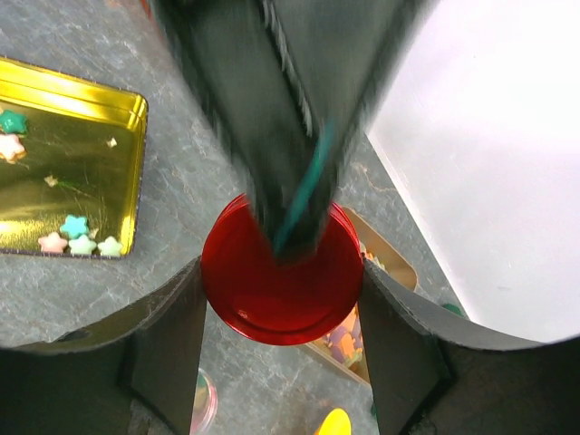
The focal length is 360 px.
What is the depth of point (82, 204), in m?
0.36
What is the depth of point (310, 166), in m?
0.10
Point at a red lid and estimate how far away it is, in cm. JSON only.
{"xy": [288, 304], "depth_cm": 13.6}
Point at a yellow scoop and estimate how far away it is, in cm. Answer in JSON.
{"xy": [335, 420], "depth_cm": 43.3}
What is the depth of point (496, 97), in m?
0.46
